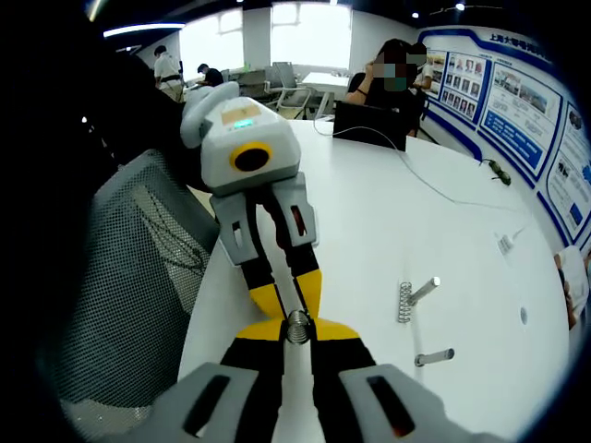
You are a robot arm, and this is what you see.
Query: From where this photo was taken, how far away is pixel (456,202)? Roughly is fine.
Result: Roughly 0.35 meters.
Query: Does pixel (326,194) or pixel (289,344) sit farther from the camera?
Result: Pixel (326,194).
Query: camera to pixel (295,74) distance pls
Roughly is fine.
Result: Maybe 3.25 meters.
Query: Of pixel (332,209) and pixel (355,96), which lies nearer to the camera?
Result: Pixel (332,209) is nearer.
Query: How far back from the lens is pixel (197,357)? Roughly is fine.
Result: It's about 0.16 meters away.
